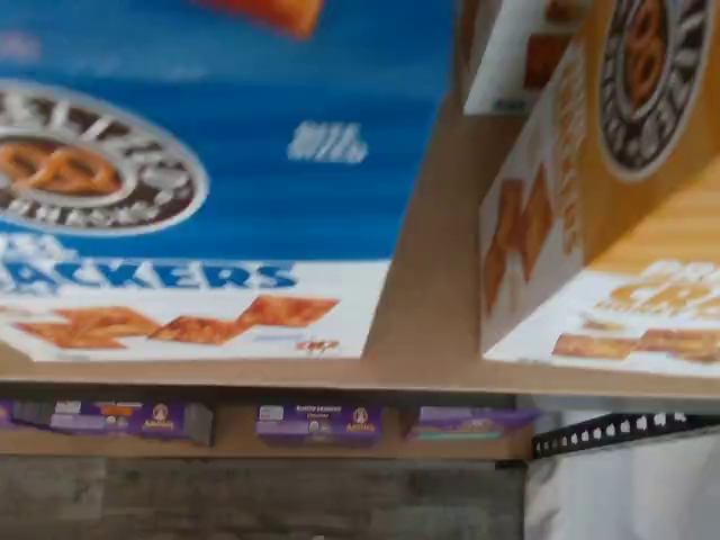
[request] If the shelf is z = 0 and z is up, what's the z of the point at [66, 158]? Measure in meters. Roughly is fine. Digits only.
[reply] 0.18
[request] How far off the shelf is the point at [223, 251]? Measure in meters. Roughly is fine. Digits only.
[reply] 0.14
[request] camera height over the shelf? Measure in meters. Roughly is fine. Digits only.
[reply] 0.30
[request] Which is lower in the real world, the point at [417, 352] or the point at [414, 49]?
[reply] point at [417, 352]
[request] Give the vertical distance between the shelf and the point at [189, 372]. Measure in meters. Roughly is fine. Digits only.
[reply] 0.00
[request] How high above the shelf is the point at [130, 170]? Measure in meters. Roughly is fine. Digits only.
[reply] 0.18
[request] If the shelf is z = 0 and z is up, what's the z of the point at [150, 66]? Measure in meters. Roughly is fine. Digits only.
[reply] 0.21
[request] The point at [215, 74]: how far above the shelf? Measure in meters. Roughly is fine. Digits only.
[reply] 0.21
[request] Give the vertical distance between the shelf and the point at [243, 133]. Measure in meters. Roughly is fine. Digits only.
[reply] 0.20
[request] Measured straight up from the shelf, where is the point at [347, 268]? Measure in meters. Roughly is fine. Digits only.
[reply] 0.13
